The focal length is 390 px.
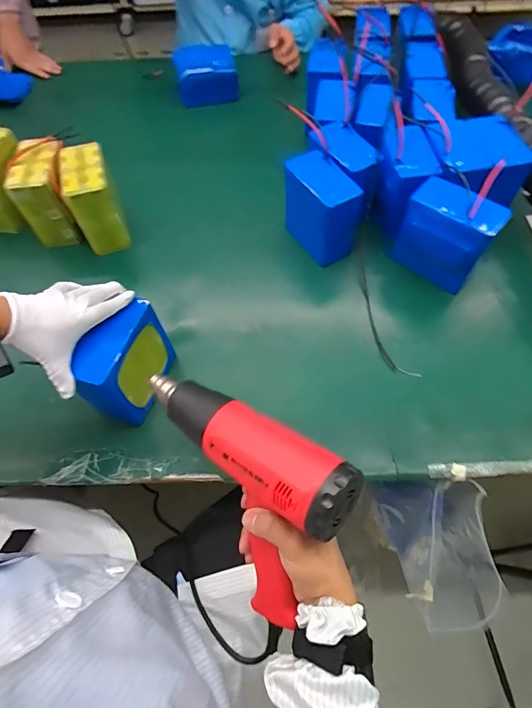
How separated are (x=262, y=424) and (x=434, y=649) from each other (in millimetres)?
1025

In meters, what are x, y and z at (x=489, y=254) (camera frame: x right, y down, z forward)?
(0.417, -0.186, 0.737)

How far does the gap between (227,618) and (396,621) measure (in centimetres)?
76.5

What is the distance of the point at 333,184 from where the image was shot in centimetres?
66.5

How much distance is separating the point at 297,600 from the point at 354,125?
2.519ft

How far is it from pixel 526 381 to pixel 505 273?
0.215 m

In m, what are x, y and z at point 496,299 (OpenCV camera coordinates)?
(0.406, -0.095, 0.696)

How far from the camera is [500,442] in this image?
22.68 inches

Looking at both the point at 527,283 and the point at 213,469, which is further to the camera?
the point at 527,283

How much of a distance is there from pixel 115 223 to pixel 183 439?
17.12 inches

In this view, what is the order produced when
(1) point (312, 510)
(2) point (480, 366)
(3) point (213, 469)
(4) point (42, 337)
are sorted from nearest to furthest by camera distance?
(1) point (312, 510) → (4) point (42, 337) → (3) point (213, 469) → (2) point (480, 366)

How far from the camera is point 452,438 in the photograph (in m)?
0.578

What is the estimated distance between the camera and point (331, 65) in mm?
949

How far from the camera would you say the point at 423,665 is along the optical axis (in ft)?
3.305

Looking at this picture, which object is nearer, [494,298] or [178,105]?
[494,298]

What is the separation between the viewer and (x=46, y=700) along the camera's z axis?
0.705 ft

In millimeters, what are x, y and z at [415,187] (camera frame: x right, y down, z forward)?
(248, -276, 657)

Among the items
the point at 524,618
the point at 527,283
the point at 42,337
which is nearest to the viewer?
the point at 42,337

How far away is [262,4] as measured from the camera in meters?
1.137

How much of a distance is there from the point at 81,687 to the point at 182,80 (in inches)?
45.92

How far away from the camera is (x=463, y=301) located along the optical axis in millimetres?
701

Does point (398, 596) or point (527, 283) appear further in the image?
point (398, 596)

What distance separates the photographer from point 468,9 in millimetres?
1903
